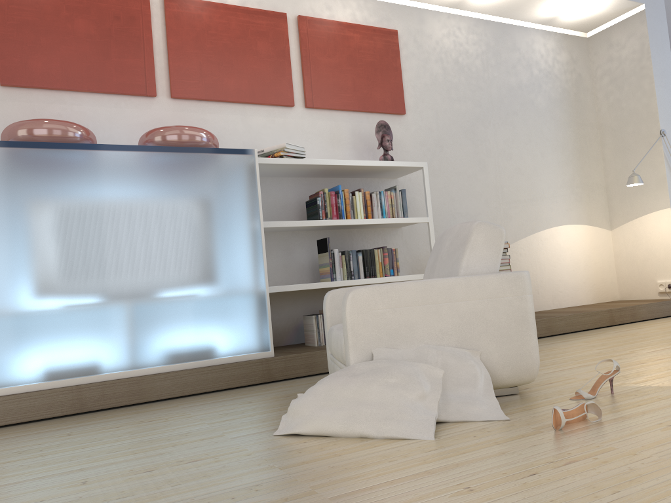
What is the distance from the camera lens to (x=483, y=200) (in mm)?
5699

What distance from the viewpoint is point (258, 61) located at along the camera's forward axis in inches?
185

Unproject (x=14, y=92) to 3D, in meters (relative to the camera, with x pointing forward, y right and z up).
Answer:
(3.89, -2.15, 1.07)

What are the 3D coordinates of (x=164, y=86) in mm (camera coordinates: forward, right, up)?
(4361, -1281, 1237)

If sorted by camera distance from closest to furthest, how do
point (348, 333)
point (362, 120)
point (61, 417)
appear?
point (348, 333) → point (61, 417) → point (362, 120)

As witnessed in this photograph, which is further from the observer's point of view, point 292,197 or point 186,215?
point 292,197

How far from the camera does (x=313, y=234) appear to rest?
4811 millimetres

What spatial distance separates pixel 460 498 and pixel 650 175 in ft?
18.5

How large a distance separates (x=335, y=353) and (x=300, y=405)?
0.56 metres

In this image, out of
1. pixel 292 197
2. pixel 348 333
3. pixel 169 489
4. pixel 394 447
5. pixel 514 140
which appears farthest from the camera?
pixel 514 140

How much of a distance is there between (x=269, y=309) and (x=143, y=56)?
211cm

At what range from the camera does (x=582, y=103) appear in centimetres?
651

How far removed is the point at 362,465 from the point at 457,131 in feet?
14.2

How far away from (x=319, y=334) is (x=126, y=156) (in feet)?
6.00

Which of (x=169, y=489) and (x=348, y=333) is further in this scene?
(x=348, y=333)

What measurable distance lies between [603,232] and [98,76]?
17.4ft

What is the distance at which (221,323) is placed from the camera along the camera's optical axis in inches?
145

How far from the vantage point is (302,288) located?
13.8ft

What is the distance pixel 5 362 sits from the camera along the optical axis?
3.13 metres

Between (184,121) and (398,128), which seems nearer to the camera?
(184,121)

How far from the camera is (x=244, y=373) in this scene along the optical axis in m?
3.70

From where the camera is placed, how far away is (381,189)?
16.9ft

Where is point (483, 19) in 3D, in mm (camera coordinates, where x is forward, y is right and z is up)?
(5943, 1518, 2376)
